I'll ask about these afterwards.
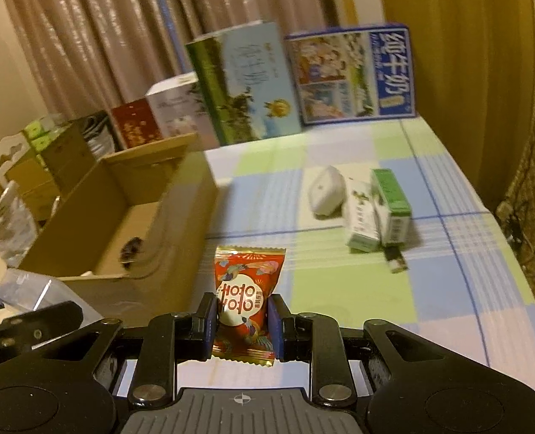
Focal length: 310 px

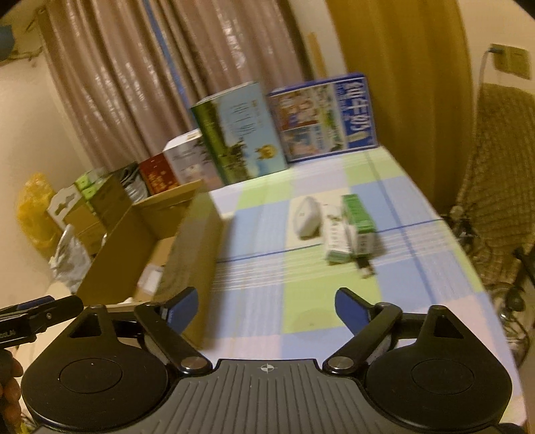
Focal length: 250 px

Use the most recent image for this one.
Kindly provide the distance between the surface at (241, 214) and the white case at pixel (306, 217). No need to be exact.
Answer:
21 cm
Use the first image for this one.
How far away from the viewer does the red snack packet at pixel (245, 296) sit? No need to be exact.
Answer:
14 cm
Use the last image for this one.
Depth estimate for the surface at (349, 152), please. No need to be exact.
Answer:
69 cm
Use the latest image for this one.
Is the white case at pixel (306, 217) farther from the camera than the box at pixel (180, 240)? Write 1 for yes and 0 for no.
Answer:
1
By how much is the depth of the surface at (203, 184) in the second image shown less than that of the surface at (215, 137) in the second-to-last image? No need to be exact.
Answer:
21 cm
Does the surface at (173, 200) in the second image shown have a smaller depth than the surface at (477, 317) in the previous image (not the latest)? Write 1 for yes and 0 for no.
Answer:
0
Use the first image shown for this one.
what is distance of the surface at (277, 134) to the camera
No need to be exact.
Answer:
73 cm
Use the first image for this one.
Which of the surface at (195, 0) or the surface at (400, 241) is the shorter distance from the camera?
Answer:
the surface at (400, 241)
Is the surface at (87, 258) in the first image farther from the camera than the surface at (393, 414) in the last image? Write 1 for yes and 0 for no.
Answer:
1
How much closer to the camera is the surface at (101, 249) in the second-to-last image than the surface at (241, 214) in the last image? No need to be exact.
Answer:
9 cm
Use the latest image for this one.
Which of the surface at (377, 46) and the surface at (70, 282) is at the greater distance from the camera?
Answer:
the surface at (70, 282)
